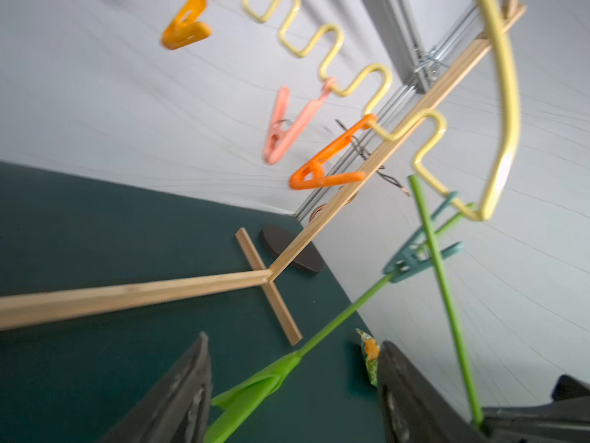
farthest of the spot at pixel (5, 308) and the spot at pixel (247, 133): the spot at pixel (247, 133)
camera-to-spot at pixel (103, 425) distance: 255 mm
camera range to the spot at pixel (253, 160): 644 mm
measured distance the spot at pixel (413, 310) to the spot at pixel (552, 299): 287 mm
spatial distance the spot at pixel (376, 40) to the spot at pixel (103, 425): 773 mm
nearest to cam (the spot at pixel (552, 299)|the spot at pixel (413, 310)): the spot at pixel (552, 299)
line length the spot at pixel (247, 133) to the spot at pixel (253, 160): 78 mm
